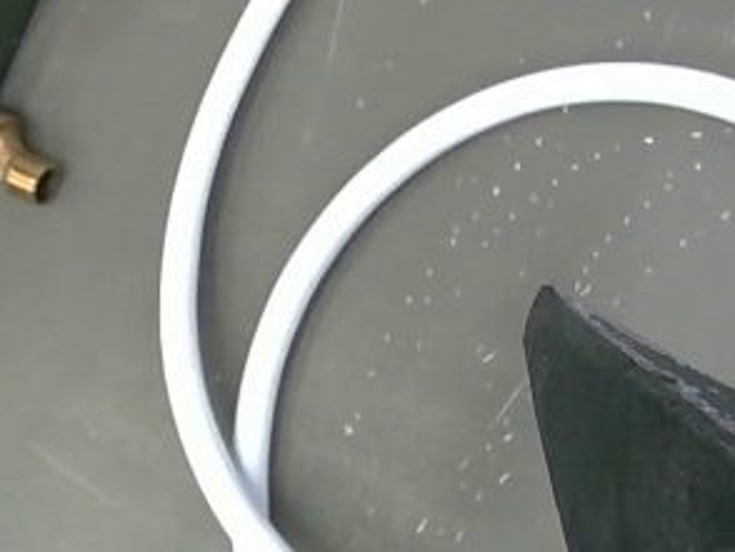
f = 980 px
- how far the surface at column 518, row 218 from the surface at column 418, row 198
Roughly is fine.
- 4 centimeters.
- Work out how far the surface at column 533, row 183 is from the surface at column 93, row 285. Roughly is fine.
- 18 centimeters.
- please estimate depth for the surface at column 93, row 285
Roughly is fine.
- 40 centimeters.
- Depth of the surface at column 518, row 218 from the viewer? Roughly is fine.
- 36 centimeters.
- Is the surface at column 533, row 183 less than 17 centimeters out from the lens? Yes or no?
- No.
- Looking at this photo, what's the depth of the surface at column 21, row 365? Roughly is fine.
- 40 centimeters.
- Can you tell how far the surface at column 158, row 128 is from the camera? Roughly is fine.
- 40 centimeters.
